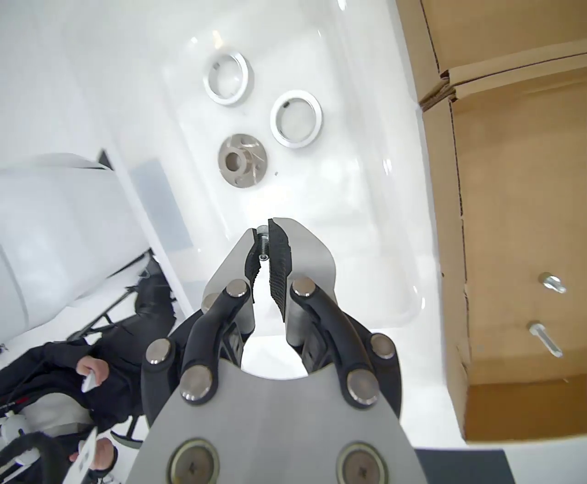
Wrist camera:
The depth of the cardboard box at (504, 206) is 175 millimeters.
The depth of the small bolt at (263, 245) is 127 millimeters.
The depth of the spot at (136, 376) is 875 millimeters.
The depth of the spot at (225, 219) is 274 millimeters.
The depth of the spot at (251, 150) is 221 millimeters.
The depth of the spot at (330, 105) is 195 millimeters.
